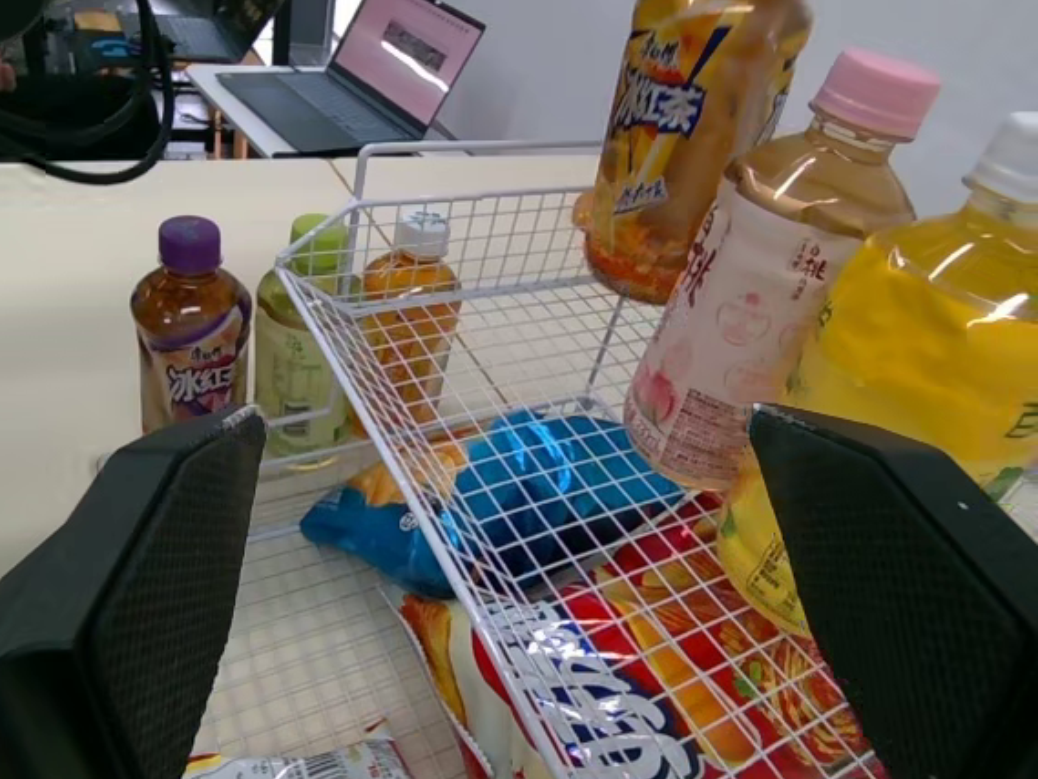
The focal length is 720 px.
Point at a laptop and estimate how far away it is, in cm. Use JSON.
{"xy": [407, 46], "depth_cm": 125.9}
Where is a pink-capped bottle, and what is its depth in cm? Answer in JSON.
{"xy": [805, 197], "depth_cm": 21.7}
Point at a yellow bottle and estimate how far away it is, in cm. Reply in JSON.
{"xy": [719, 33], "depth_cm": 24.6}
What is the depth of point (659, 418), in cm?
27.3
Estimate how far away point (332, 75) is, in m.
1.368
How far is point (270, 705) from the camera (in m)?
0.331
